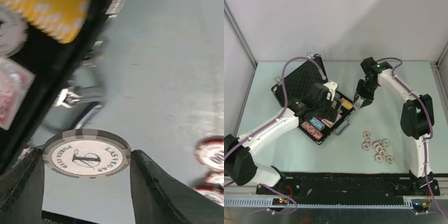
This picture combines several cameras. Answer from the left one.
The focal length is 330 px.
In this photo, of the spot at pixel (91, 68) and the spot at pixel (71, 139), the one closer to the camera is the spot at pixel (71, 139).
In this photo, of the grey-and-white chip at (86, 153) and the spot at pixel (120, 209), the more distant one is the spot at pixel (120, 209).
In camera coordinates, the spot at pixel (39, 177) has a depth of 13 centimeters.
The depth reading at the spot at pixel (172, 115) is 26 centimeters.
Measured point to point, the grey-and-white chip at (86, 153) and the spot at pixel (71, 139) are 1 centimeter apart.
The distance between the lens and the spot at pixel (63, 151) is 14 centimeters.
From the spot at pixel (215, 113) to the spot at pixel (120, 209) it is 21 centimeters.
